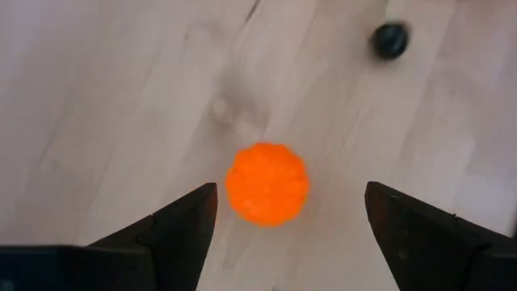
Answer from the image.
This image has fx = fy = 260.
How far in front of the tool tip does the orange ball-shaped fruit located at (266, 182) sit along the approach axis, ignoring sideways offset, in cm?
The forward offset of the orange ball-shaped fruit located at (266, 182) from the gripper's fingertips along the tool axis is 4.1 cm.
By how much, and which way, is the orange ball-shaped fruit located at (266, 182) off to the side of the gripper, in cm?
Lining my fingers up with the orange ball-shaped fruit located at (266, 182) takes a sideways move of 0.7 cm to the left.
